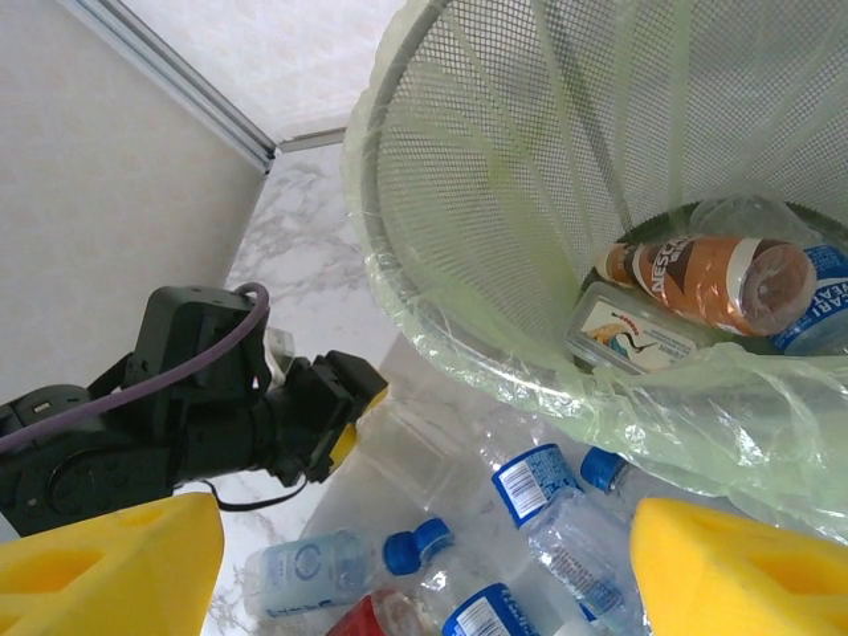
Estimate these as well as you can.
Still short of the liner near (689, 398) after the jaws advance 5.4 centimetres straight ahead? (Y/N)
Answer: N
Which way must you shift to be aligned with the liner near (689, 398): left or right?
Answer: right
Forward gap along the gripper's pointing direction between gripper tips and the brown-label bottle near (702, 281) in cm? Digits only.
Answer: 22.7
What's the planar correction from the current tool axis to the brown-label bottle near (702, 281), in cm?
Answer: right 16.6 and down 3.6
